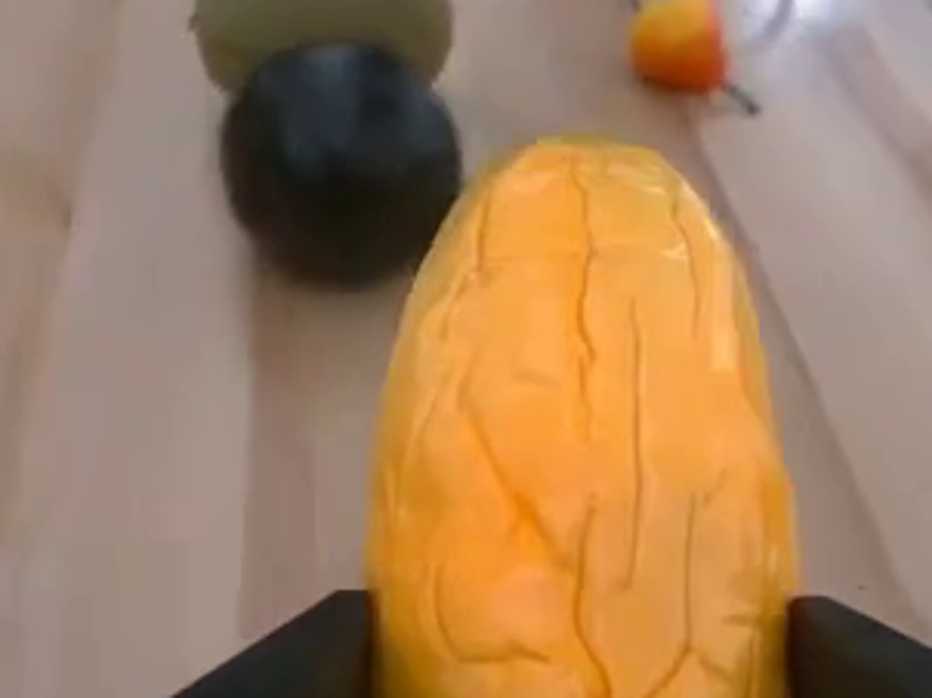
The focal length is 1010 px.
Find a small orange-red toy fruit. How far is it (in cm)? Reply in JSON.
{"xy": [680, 57], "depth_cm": 32.9}
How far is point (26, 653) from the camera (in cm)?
17.7
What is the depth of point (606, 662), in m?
0.092
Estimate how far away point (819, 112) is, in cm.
34.8
